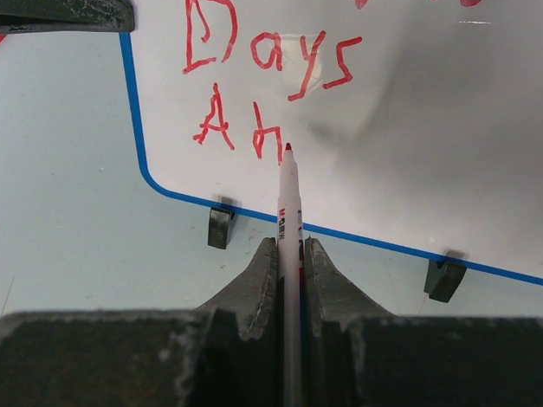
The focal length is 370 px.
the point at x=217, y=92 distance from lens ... 20 centimeters
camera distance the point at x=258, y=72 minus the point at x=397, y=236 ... -5 centimeters
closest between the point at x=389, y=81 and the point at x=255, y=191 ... the point at x=389, y=81
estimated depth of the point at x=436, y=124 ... 18 centimeters
